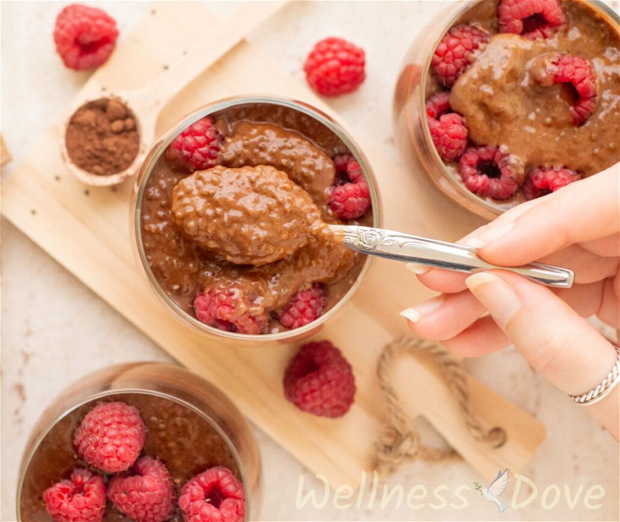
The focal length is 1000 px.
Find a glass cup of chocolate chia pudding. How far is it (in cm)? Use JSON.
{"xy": [228, 208], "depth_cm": 27.6}
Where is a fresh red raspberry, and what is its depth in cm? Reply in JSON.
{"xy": [320, 380], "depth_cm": 33.2}
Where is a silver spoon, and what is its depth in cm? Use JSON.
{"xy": [439, 253], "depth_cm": 28.2}
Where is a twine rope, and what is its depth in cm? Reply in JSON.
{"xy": [402, 425], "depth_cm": 34.6}
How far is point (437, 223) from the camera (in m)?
0.343
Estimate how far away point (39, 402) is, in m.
0.358
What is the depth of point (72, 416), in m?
0.294
